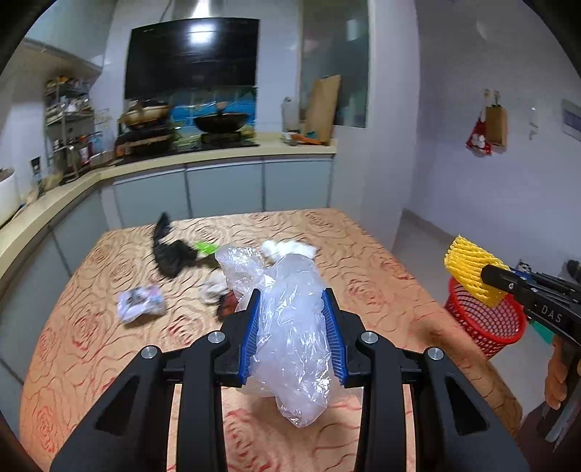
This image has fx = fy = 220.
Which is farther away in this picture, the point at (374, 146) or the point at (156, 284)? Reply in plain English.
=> The point at (374, 146) is the farther one.
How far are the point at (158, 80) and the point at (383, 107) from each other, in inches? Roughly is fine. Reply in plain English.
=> About 49 inches.
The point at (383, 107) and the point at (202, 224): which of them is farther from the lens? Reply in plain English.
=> The point at (383, 107) is more distant.
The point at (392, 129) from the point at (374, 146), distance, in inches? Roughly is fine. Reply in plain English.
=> I'd say 5 inches.
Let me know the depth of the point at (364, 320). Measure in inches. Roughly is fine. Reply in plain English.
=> The point at (364, 320) sits about 11 inches away.
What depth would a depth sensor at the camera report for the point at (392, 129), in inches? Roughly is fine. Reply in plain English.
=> Its depth is about 33 inches.
